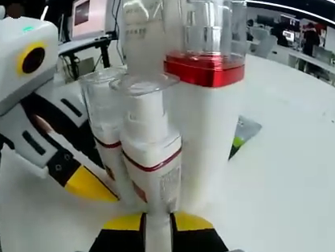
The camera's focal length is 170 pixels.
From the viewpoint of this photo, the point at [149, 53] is 106 mm away.
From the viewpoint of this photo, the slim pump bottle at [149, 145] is 83 mm away.
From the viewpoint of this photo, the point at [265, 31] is 2485 mm away.
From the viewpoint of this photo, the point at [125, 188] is 119 mm away.
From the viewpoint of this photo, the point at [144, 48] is 109 mm away.
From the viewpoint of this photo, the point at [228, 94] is 80 mm away.
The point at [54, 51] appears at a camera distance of 109 mm.
